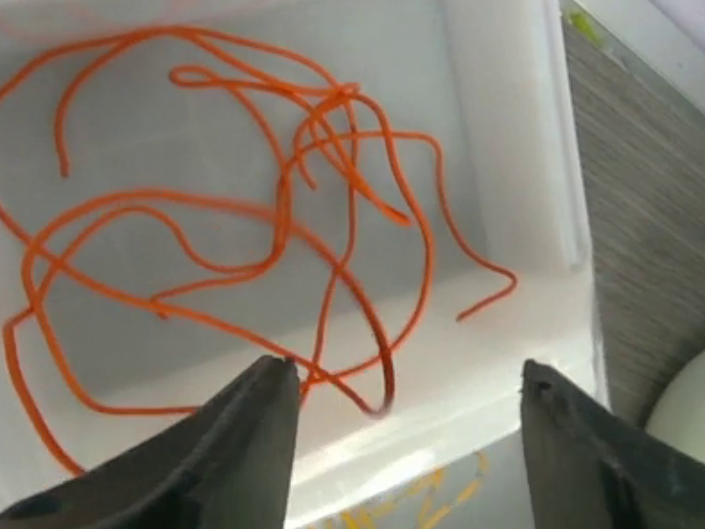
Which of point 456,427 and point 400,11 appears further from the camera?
point 400,11

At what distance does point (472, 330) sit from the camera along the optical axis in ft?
0.815

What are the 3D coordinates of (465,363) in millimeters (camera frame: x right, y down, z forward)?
(38, 33, 236)

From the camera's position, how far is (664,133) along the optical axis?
0.918ft

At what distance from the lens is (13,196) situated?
202 mm

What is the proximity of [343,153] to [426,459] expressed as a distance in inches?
4.12

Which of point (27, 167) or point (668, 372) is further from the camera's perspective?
point (668, 372)

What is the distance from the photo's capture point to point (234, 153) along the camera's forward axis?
21.9 centimetres

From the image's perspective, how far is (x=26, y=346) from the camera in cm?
20.9

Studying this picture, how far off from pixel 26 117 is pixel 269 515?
13.5 cm

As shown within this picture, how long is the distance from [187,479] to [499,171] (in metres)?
0.171

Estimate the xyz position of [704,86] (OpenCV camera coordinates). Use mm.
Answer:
(154, -78, 296)

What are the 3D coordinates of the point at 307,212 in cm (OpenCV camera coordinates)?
(-1.4, -1.7, 23.0)

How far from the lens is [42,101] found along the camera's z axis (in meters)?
0.200

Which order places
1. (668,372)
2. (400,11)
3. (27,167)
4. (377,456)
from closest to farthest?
(377,456) → (27,167) → (400,11) → (668,372)

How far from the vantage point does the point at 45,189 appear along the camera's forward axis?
0.670ft

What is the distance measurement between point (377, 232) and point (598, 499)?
16.2 centimetres

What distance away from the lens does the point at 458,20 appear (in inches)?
8.75

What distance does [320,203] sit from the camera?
0.231m

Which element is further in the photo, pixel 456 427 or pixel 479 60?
pixel 479 60

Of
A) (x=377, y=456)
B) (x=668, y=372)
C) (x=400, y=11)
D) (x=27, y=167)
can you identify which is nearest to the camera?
(x=377, y=456)

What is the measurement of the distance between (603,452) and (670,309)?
0.758 ft
